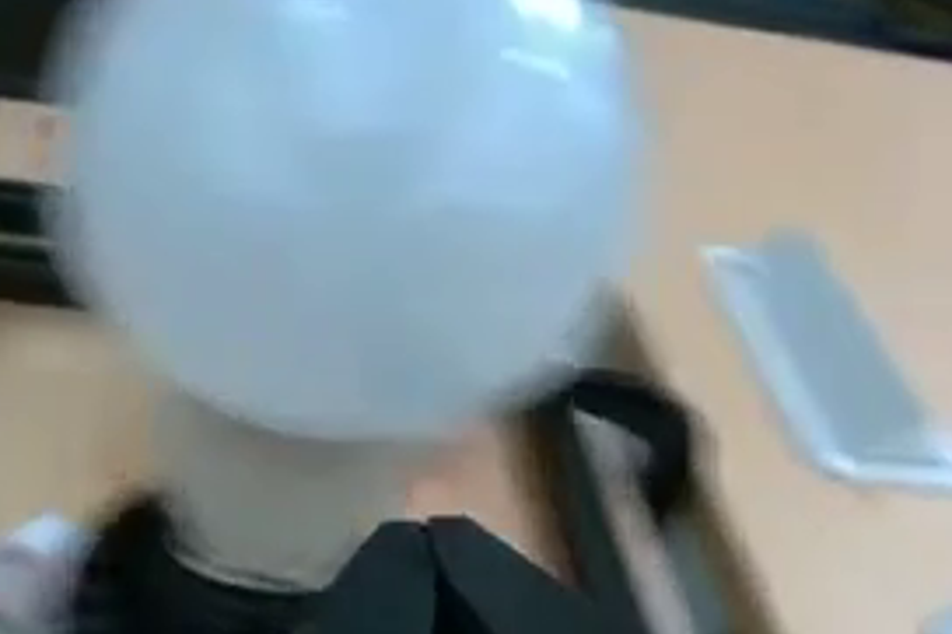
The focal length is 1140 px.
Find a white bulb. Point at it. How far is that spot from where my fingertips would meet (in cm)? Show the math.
Where the fingertips would meet: pixel (452, 570), depth ≈ 10.9 cm
White bulb: pixel (344, 204), depth ≈ 10.3 cm
Ahead = object depth - fingertip depth = 10.3 - 10.9 = -0.6 cm
Right of the fingertips ≈ -1.0 cm
Down from the fingertips ≈ -3.4 cm
Straight-line distance = sqrt(ahead^2 + right^2 + down^2) = sqrt((-0.6)^2 + (-1.0)^2 + (-3.4)^2) = 3.6 cm
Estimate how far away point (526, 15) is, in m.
0.11
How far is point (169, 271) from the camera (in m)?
0.11
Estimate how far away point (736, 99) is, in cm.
87.2
